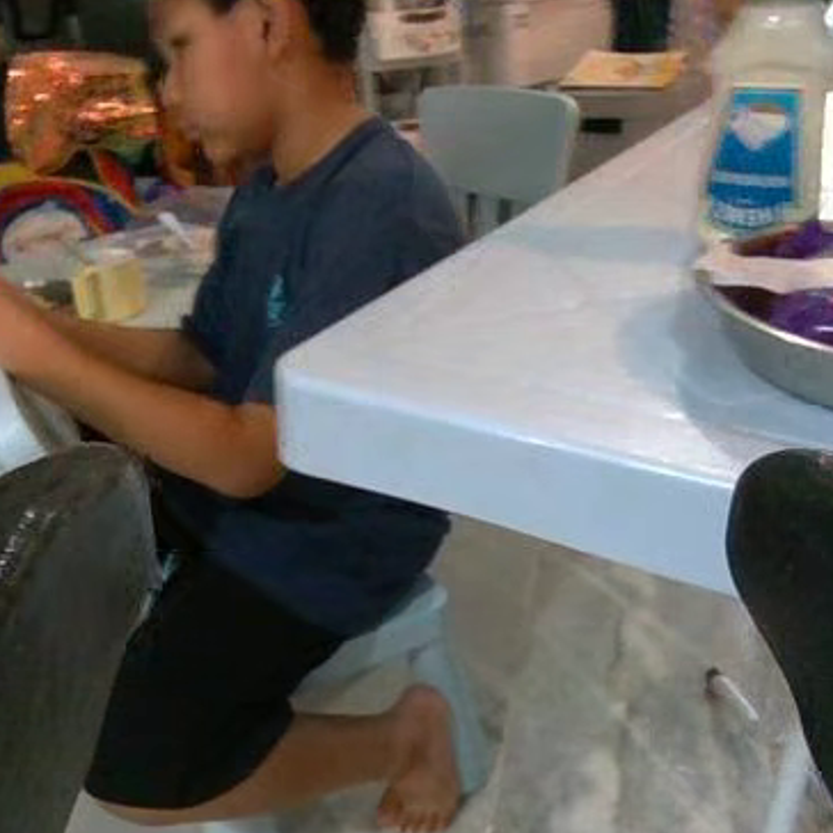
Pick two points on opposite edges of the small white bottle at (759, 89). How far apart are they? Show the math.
True size ≈ 4.8 cm
Edges: (715, 87), (825, 93)
Size in the image = √((825 − 715)² + (93 − 87)²) = 110 px
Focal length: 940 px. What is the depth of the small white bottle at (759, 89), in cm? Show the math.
Distance from the camera = focal length × true size / size in the image = 940 × 4.8 / 110 = 41.0 cm
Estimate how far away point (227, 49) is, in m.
0.776
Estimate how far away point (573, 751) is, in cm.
113.0
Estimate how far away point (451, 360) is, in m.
0.390
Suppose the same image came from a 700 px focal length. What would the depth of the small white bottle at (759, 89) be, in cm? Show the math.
Distance from the camera = focal length × true size / size in the image = 700 × 4.8 / 110 = 30.5 cm
